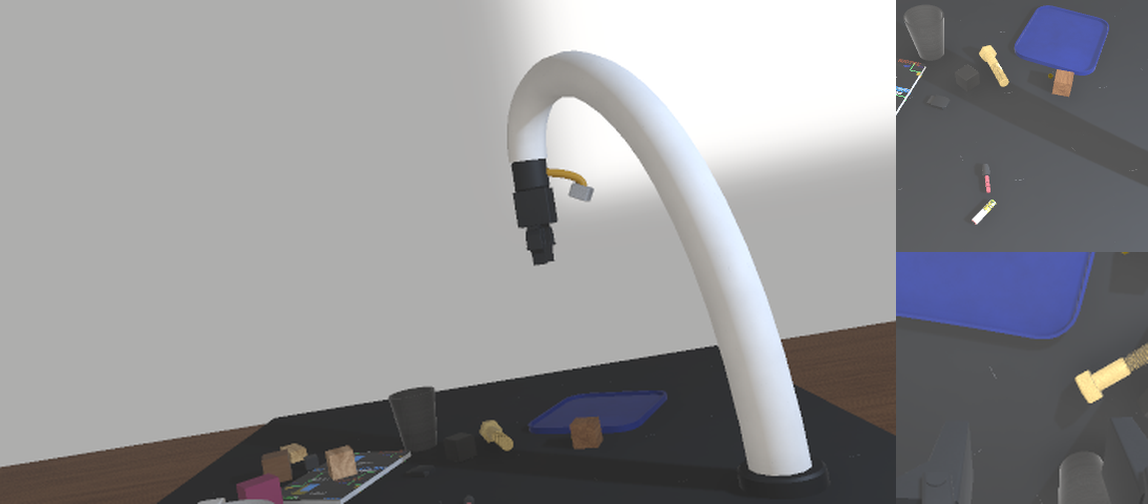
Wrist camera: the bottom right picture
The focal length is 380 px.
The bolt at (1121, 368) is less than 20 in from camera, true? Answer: Yes
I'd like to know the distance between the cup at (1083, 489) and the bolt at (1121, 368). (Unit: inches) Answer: 5.2 in
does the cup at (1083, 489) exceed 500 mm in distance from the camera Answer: No
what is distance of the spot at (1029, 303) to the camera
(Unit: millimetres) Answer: 367 mm
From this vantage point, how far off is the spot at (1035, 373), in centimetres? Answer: 40.7 cm
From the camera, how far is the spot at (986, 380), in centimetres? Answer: 40.9 cm
